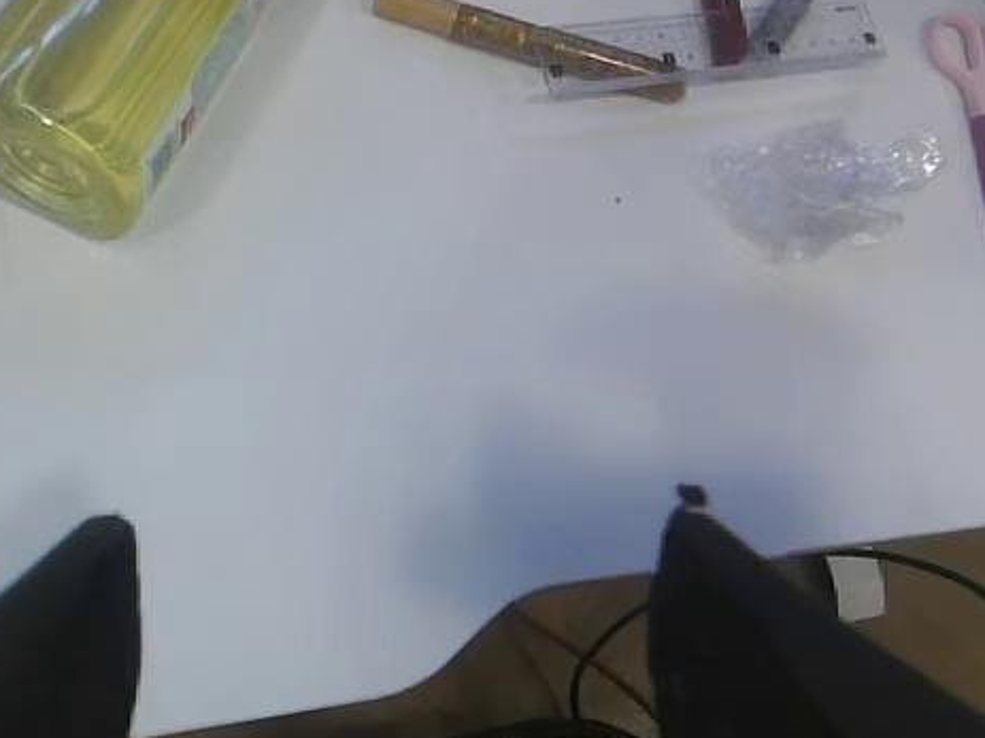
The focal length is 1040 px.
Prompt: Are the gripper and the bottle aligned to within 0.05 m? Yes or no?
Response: no

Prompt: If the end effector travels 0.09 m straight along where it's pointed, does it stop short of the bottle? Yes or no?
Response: yes

